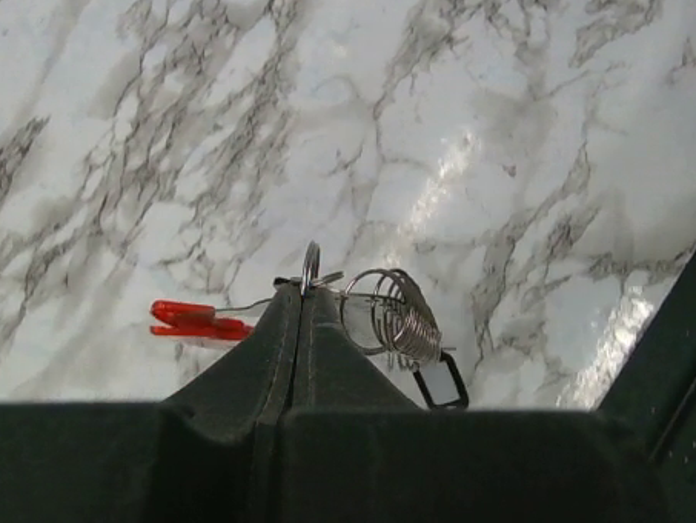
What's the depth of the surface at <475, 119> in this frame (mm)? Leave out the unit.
365

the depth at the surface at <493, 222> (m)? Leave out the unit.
0.350

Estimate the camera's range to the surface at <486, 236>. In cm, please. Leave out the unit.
34.8

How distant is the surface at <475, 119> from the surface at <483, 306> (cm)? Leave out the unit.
11.5

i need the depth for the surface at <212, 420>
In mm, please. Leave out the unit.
72

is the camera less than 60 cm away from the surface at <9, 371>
yes

